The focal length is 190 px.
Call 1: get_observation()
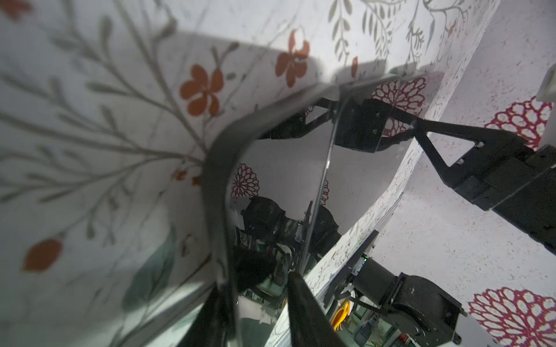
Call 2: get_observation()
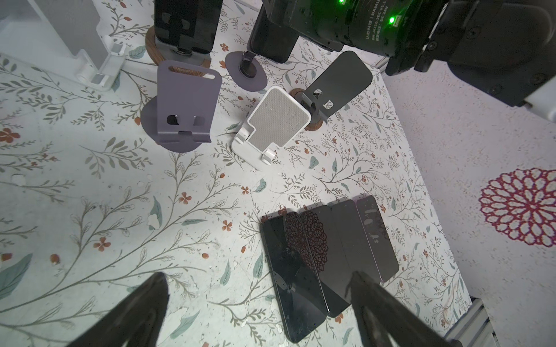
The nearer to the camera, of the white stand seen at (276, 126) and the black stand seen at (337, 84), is the white stand.
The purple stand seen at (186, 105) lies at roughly 205 millimetres from the camera.
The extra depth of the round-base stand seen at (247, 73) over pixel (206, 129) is 115 millimetres.
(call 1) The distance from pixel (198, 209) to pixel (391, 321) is 414 millimetres.
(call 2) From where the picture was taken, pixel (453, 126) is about 579 millimetres away.
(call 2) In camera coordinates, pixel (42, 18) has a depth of 158 millimetres.
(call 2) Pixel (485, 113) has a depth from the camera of 527 millimetres.
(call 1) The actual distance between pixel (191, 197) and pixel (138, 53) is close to 39 millimetres.
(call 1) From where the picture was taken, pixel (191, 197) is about 63 millimetres away.
